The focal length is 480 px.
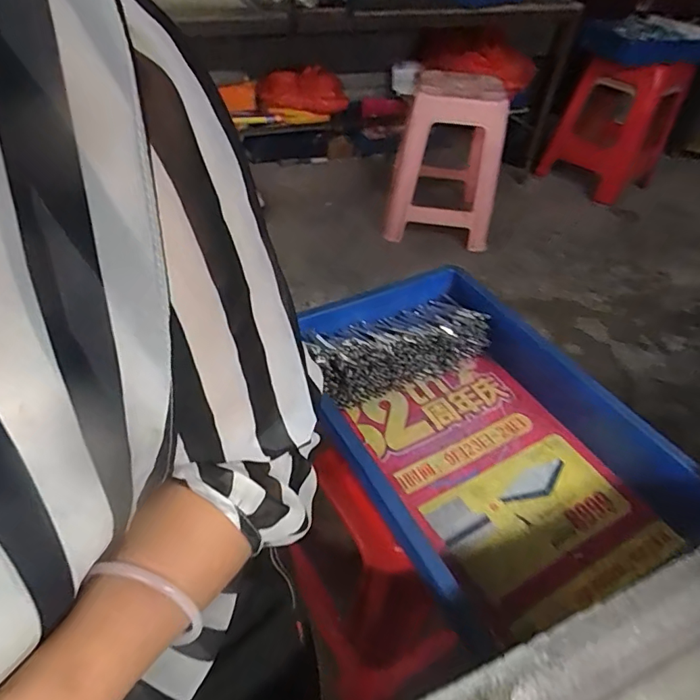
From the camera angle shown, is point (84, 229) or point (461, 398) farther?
point (461, 398)

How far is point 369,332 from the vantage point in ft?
1.959

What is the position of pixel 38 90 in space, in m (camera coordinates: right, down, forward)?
(-0.079, -0.066, 0.121)

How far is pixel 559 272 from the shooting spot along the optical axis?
1534 mm

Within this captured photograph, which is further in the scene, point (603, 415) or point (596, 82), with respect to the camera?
point (596, 82)

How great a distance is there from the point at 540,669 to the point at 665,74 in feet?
6.368

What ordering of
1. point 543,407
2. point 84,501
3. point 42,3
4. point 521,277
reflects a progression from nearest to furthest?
point 42,3 → point 84,501 → point 543,407 → point 521,277

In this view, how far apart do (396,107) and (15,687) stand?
1.900 m

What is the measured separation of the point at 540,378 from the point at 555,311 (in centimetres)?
92.0

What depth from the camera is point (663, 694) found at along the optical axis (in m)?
0.250

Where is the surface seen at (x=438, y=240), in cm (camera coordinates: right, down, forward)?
(28.8, -35.8, 159.0)

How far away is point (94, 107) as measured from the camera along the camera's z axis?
132 mm

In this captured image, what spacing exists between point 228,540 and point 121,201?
0.180 metres

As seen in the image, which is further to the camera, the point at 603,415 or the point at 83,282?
the point at 603,415

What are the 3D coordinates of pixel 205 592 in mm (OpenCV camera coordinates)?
(-73, 123, 236)

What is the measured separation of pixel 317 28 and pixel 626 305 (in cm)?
117.0

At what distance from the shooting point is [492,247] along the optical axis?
5.028 ft

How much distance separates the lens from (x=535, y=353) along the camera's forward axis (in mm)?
576

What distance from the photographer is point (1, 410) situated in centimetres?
14.4

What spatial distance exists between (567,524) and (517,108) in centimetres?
174.2

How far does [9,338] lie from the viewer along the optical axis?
136mm

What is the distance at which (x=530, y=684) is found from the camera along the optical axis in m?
0.249

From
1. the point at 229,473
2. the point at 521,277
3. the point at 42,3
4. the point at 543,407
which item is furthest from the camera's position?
the point at 521,277
